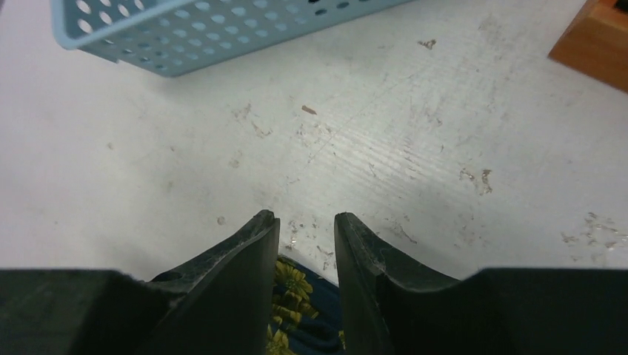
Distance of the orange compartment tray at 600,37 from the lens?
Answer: about 15.4 centimetres
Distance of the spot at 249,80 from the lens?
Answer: about 25.4 centimetres
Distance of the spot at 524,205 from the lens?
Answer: about 19.1 centimetres
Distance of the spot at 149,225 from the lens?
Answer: about 27.6 centimetres
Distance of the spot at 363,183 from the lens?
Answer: about 22.2 centimetres
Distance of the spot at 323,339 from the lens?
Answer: about 21.2 centimetres
